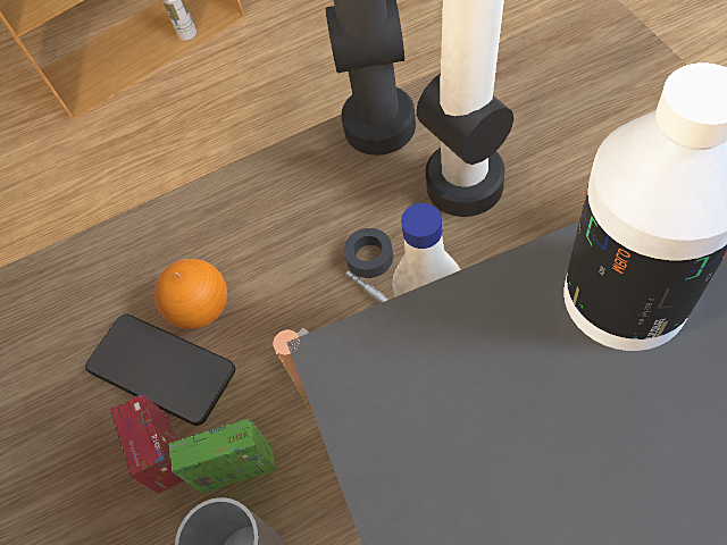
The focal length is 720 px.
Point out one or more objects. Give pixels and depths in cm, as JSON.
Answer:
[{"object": "plug", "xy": [368, 288], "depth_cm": 76.3}, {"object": "bottle", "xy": [653, 217], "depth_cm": 28.8}, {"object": "box", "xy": [145, 442], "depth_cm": 64.7}]

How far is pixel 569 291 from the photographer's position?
38.6 cm

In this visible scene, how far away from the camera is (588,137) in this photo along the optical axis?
83.8cm

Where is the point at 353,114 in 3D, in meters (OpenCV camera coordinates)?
(-0.011, -0.189, 0.856)

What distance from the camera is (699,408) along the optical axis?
1.192 ft

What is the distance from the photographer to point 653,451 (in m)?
0.36

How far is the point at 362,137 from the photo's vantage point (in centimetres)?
83.9

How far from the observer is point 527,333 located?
39.5cm

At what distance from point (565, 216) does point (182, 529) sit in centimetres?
50.2

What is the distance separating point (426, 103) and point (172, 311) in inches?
13.00

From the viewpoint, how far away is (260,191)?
0.86 m

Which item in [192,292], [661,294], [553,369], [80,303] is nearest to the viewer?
[661,294]

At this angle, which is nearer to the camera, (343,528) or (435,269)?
(435,269)

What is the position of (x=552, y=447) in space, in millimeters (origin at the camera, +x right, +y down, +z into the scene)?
(95, 89, 363)

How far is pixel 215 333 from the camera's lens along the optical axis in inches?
30.38

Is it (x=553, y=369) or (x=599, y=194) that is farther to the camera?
(x=553, y=369)

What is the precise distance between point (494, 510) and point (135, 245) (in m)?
0.61

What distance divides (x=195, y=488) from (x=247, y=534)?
0.208ft
